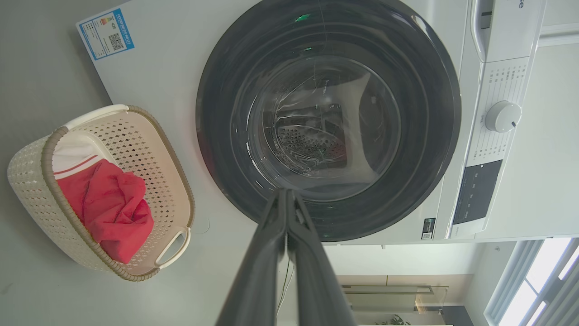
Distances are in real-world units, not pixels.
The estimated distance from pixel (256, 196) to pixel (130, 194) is 0.211 metres.
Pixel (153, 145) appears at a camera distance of 0.366 metres.
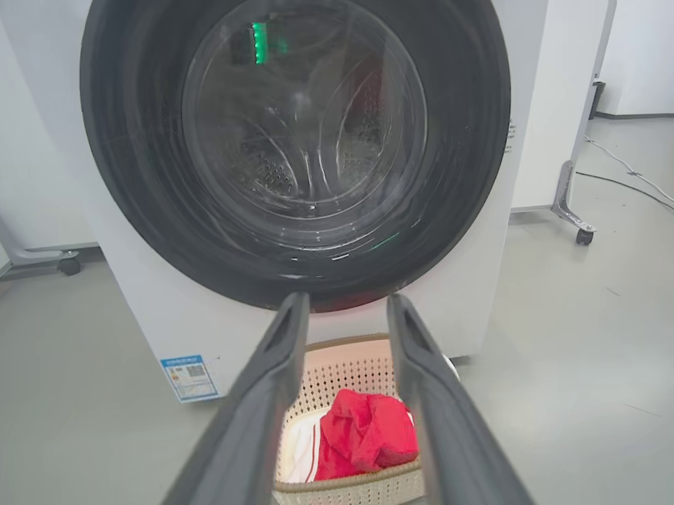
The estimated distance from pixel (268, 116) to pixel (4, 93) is 0.944 metres.
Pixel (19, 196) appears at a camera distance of 1.054 metres.
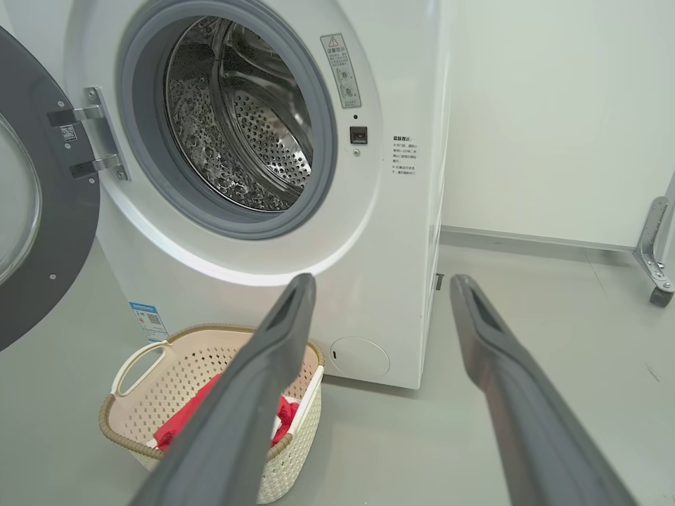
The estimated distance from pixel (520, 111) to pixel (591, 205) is 0.324 metres.
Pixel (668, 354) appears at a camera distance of 0.645 metres.
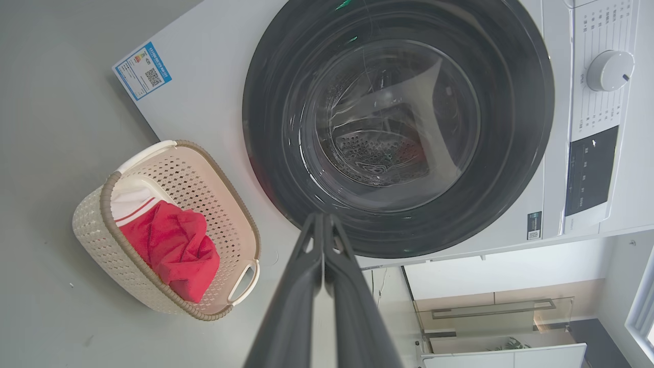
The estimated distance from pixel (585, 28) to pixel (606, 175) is 0.212 metres.
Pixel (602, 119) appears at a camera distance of 0.305 metres.
